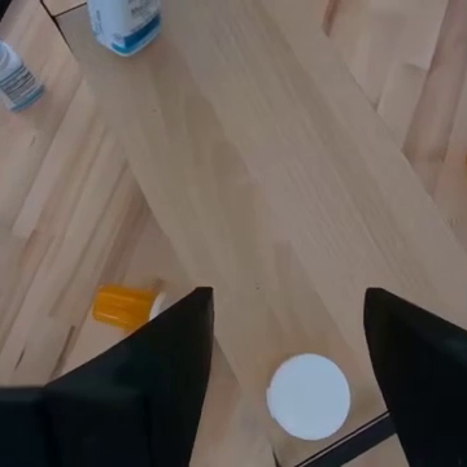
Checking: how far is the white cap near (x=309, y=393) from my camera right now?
~23 centimeters
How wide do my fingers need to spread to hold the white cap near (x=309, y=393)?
~5 centimeters
